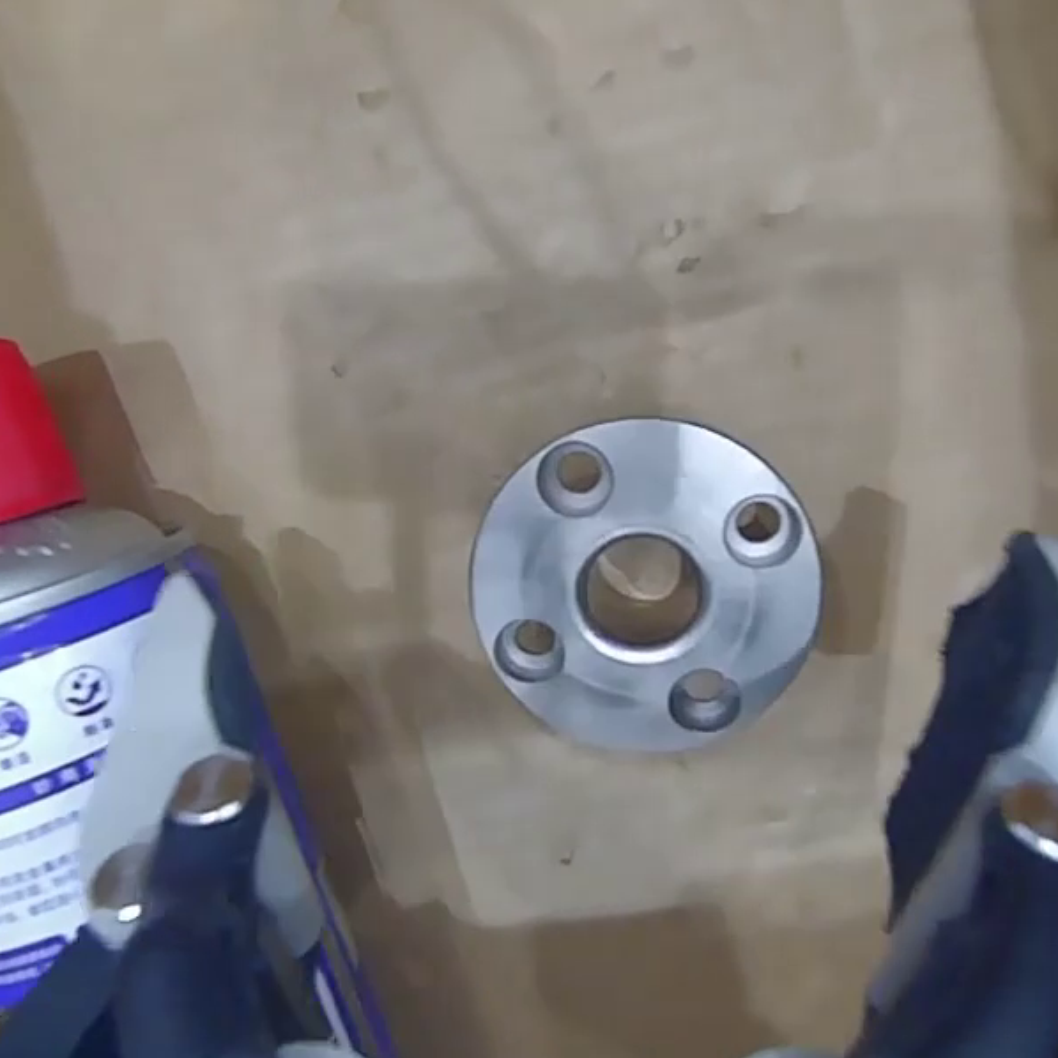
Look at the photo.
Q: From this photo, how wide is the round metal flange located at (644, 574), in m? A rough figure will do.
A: Close to 0.06 meters.
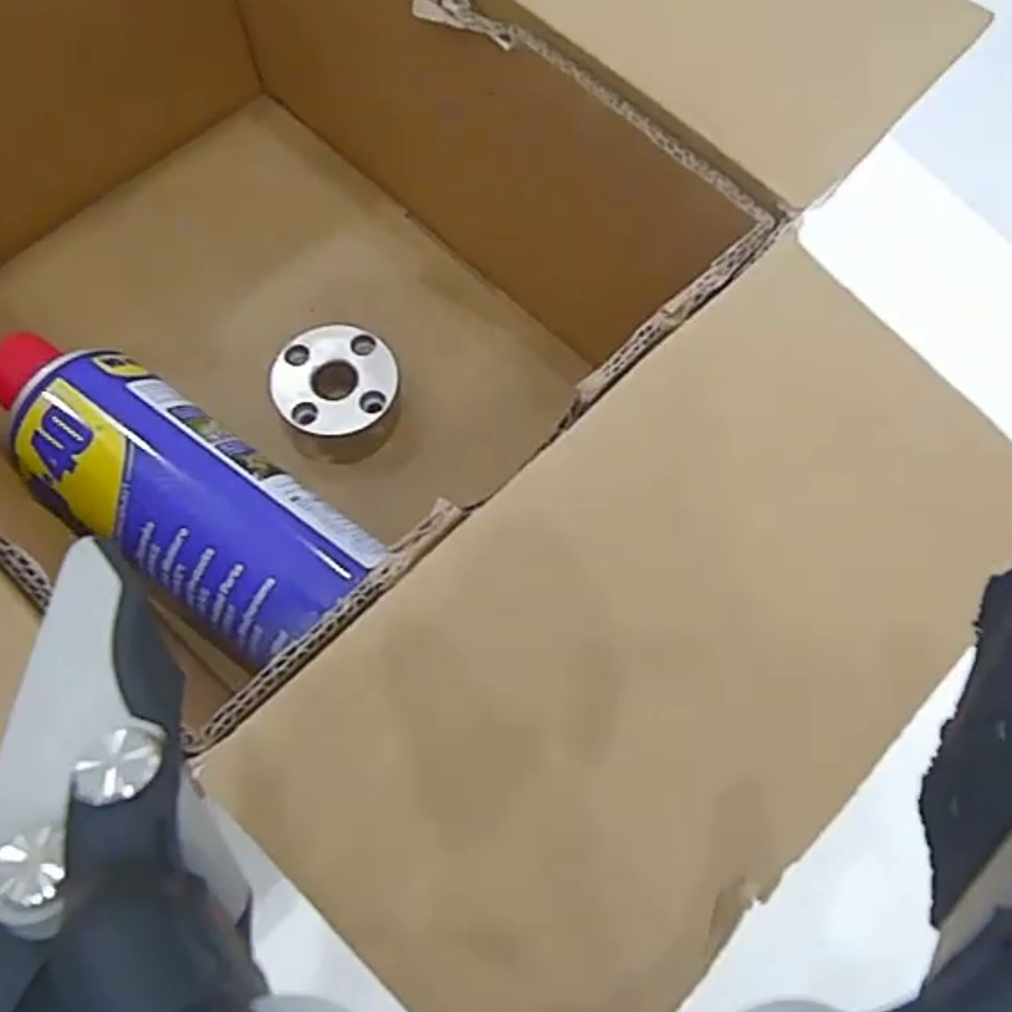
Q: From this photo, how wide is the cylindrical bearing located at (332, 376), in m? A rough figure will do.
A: Close to 0.06 meters.
